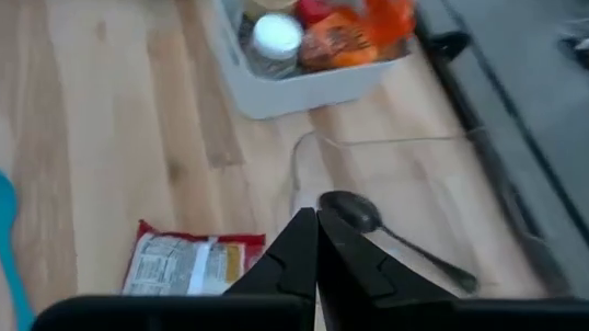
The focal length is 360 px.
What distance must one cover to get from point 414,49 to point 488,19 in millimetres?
2226

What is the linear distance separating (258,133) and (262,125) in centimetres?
1.2

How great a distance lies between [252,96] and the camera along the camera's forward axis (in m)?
0.376

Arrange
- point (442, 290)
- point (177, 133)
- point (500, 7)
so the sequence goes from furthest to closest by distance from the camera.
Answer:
1. point (500, 7)
2. point (177, 133)
3. point (442, 290)

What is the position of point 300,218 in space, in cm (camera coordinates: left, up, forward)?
(-0.2, -1.4, 9.4)

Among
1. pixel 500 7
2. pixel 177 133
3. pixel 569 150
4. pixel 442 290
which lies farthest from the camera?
pixel 500 7

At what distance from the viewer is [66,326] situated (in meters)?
0.033

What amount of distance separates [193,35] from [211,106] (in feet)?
0.356

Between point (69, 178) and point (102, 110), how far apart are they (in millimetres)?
81

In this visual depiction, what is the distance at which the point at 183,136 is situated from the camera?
38.5 centimetres

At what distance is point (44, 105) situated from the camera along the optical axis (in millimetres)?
353

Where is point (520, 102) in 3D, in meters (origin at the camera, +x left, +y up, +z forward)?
(-1.296, 0.361, 2.069)

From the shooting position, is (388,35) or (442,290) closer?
(442,290)

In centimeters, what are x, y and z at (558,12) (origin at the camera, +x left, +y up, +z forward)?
(-189.5, 109.6, 258.9)

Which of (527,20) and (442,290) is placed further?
(527,20)

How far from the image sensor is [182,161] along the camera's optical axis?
0.372 m

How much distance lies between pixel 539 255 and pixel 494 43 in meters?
2.222

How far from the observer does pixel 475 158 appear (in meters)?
0.498

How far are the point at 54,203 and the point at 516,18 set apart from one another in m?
2.919

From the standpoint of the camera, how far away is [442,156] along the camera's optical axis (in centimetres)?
48.3

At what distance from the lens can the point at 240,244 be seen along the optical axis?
328 mm

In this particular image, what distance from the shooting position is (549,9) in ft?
8.519
